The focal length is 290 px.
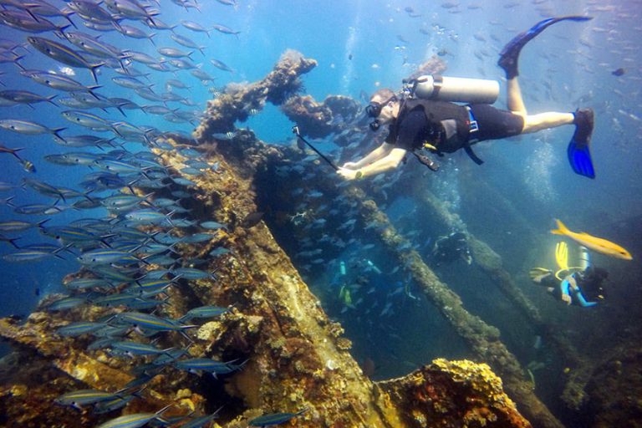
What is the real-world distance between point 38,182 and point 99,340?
396 cm

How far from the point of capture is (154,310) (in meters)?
4.97

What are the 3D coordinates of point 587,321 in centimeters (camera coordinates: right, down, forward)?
(1151, 464, 1236)

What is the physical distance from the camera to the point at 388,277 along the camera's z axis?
1454 centimetres

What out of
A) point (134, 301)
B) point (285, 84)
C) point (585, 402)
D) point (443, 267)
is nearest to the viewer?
point (134, 301)

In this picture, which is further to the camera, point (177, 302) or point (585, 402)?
point (585, 402)

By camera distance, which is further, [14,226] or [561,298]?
[561,298]

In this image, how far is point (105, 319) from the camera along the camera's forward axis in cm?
435

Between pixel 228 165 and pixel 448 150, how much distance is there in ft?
19.1

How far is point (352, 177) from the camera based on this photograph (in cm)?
476

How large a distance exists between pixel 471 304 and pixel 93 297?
51.2 ft

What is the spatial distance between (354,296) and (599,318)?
10579 millimetres

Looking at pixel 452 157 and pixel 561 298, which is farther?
pixel 452 157

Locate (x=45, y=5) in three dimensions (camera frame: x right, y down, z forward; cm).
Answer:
(-607, -459, 630)

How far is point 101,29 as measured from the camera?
8539 mm

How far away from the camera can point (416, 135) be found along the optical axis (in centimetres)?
429

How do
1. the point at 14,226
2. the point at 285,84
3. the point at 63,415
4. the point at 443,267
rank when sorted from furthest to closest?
the point at 443,267 → the point at 285,84 → the point at 14,226 → the point at 63,415

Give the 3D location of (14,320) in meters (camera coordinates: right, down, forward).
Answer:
(-5.33, 1.86, 4.98)

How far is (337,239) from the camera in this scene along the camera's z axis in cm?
977

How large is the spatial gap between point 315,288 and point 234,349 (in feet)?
30.2

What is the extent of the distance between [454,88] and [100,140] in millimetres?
7279

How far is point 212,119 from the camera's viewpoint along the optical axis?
930cm

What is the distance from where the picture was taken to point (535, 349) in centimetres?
1102
